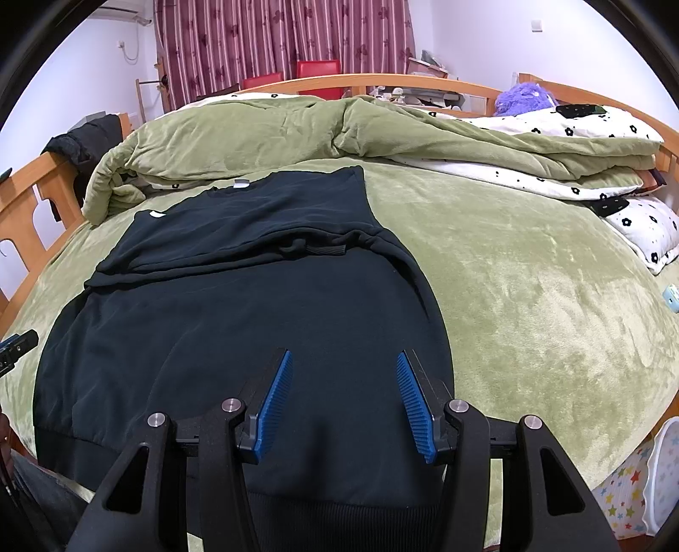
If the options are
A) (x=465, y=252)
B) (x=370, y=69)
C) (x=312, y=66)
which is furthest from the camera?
(x=370, y=69)

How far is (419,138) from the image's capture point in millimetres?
511

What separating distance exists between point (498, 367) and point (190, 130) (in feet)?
2.963

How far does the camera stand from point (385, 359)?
0.627 ft

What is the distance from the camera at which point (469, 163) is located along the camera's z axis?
0.504 metres

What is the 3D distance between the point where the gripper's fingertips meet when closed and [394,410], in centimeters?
6.3

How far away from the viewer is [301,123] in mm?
616

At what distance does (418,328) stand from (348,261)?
122mm

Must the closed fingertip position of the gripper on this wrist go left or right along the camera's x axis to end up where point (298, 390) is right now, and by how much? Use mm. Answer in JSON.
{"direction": "left", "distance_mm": 35}

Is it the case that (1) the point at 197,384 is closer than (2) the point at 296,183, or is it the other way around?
(1) the point at 197,384

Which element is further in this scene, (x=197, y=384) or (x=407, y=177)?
(x=407, y=177)

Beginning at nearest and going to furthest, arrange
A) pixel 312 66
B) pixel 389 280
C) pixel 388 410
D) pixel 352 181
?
1. pixel 388 410
2. pixel 389 280
3. pixel 352 181
4. pixel 312 66

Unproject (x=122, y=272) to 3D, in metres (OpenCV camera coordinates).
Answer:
(-0.357, -0.027, 0.306)

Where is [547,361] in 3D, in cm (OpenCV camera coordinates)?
(18.5, 6.6, 17.9)

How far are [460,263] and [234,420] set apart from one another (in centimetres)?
28.4

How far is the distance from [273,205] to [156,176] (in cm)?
53.3

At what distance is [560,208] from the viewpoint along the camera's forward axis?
0.410m

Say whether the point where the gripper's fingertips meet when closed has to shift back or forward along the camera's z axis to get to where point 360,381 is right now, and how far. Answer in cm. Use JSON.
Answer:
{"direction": "forward", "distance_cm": 5.1}

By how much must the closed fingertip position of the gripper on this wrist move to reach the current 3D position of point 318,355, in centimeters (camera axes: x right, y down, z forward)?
(-2.2, 1.6, 7.2)

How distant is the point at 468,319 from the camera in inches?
8.89

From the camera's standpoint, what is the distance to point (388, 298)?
24.0 centimetres

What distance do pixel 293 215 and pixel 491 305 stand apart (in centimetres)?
28.5

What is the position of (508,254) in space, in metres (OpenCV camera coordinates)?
(0.214, -0.046, 0.294)

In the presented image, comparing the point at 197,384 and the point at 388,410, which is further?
the point at 197,384

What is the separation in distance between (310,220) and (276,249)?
0.058 m

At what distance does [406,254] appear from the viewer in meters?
0.257

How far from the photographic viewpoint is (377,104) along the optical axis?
0.665 meters
